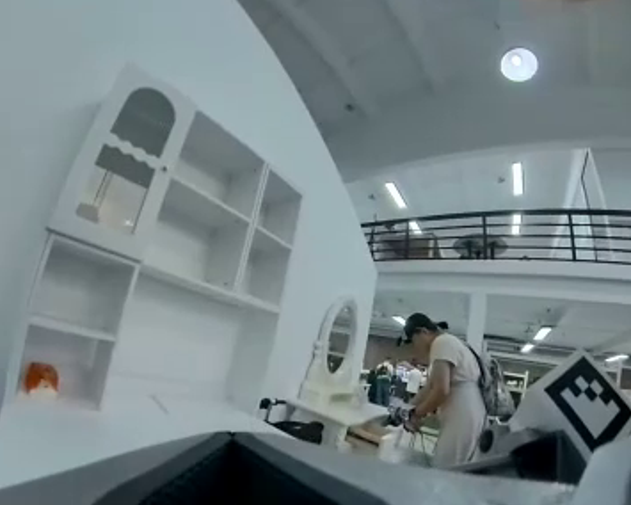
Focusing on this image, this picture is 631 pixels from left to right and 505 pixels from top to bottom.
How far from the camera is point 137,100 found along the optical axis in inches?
27.24

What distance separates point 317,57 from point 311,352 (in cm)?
454.2

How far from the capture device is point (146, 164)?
2.315 ft

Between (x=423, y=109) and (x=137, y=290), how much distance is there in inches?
216.26

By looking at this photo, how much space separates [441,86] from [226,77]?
457.8cm

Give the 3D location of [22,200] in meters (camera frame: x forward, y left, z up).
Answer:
(0.529, 0.892, 0.222)

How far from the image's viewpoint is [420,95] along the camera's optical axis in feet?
15.500

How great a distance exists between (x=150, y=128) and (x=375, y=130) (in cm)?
503.2

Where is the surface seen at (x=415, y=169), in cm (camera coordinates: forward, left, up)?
(527.8, -190.8, 156.3)

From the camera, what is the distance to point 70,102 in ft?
2.208

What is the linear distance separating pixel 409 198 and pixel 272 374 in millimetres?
5538

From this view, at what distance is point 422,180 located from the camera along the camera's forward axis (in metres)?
5.511

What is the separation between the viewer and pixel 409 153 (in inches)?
187.91

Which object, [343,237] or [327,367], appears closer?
[327,367]

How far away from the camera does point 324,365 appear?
1.808 m

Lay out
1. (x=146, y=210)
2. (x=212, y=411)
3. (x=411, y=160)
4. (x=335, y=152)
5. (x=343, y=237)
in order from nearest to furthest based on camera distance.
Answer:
1. (x=146, y=210)
2. (x=212, y=411)
3. (x=343, y=237)
4. (x=411, y=160)
5. (x=335, y=152)

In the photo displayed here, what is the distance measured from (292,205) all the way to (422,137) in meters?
4.293

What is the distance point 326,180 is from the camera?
6.567ft

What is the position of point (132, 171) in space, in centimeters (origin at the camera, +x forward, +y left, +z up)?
(66.7, 51.7, 26.4)

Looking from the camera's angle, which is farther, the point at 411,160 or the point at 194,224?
the point at 411,160

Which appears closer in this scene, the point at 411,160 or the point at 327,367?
the point at 327,367

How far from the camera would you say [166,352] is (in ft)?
2.993

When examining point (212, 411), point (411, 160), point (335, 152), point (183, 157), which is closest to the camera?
point (212, 411)
